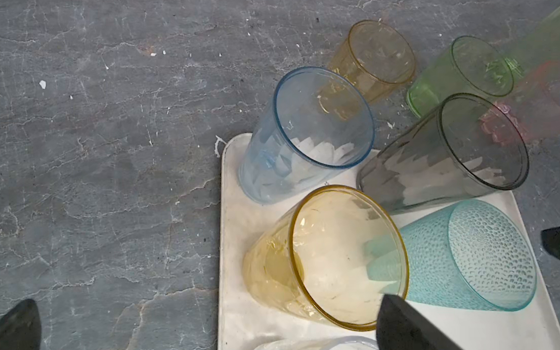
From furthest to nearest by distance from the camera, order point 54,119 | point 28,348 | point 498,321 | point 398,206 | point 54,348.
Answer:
point 498,321, point 398,206, point 54,119, point 54,348, point 28,348

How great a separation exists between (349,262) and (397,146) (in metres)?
0.140

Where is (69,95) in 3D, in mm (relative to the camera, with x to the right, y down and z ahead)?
(-232, -80, 330)

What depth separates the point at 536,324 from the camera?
0.466 meters

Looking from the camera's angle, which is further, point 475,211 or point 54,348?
point 475,211

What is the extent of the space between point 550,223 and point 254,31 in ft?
1.500

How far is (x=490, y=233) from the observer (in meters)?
0.326

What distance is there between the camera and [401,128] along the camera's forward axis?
1.646 feet

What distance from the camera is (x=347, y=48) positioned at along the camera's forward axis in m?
0.384

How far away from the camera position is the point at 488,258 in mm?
317

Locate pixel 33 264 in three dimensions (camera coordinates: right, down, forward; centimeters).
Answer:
(-21.9, 7.6, 27.7)

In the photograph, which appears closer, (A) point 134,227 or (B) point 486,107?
(A) point 134,227

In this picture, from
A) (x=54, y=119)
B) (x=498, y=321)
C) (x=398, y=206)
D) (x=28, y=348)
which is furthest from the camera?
(x=498, y=321)

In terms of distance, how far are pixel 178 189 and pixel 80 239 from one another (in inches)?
4.12

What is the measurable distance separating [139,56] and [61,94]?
10.0 centimetres

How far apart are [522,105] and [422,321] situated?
1.684ft

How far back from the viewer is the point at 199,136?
0.377m

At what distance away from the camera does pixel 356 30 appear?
1.298ft

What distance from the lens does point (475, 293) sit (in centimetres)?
30.3

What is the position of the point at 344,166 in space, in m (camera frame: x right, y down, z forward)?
(0.044, -0.008, 0.261)

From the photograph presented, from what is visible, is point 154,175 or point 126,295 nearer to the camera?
point 126,295

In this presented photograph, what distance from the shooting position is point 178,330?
313 mm

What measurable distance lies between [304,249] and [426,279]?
123mm
